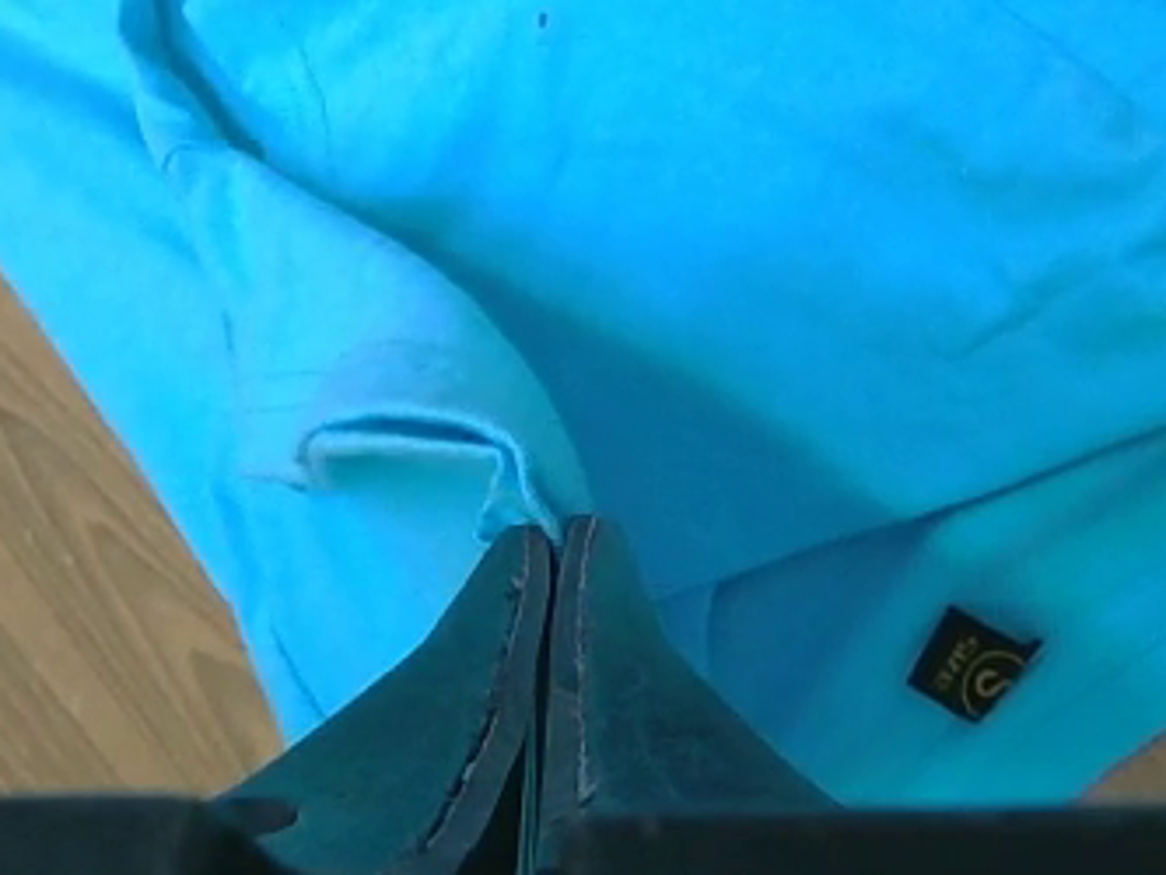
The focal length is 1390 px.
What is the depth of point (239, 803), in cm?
7.7
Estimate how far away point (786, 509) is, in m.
0.253
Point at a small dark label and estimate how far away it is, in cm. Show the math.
Location: (975, 666)
Edges: (928, 637), (1013, 687)
Apparent size = √((1013 − 928)² + (687 − 637)²) = 99 px
True size ≈ 1.6 cm
Distance = focal length × true size ÷ apparent size = 1390 × 1.6 ÷ 99 = 22.5 cm
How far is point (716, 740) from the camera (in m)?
0.087
